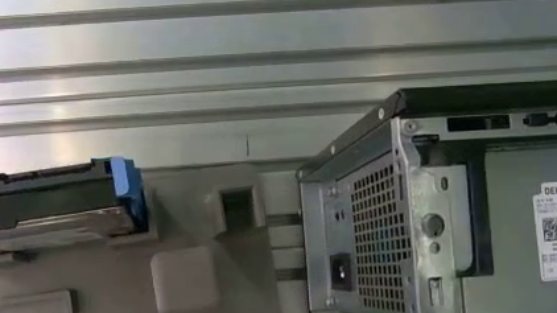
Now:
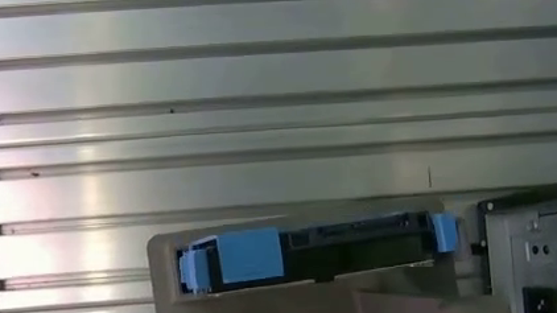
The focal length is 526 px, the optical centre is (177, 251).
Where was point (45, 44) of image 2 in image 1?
out of view
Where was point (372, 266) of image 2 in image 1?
[57, 212]
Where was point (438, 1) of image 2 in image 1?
out of view
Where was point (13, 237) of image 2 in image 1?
out of view
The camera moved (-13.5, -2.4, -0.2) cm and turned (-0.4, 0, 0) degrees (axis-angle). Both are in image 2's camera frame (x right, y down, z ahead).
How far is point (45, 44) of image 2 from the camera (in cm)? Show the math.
Match in image 1: out of view, so can't triangulate
Estimated depth ≈ 38.3 cm
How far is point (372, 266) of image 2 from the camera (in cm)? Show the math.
Match in image 1: (57, 212)
Lens distortion: small
Without the rotation = (57, 212) rotated by (0.4, 0, 0) degrees = (57, 208)
Disparity in x = 57 − 372 = -315 px
Pixels from centre = 57 − 177 = -120 px
Depth = (focal length × move right − pixels from centre × move ahead) / disparity = (526 × (-13.5) − (-120) × (-0.2)) / (-315) = (-7101 − 24) / (-315) = -7125 / (-315) = 22.6 cm
